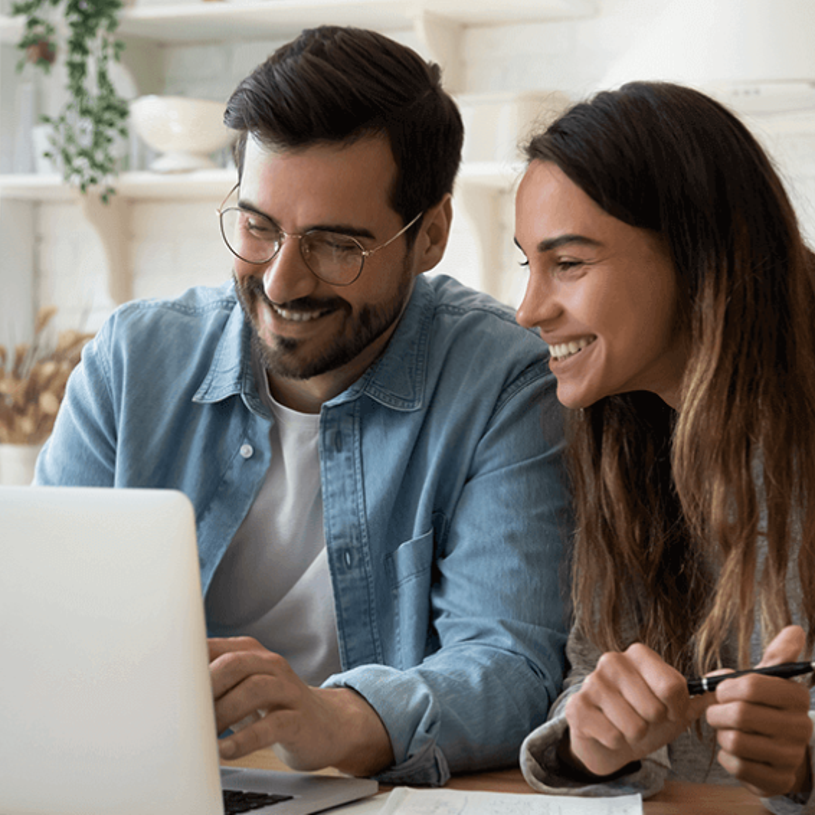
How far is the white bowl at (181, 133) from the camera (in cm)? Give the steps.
Edges: (134, 131), (232, 132)
Real size ≈ 18.2 cm
Size in pixels = √((232 - 134)² + (132 - 131)²) = 98 px
Focal length ≈ 1410 px
Distance = focal length · real size / size in pixels = 1410 · 18.2 / 98 = 261.9 cm
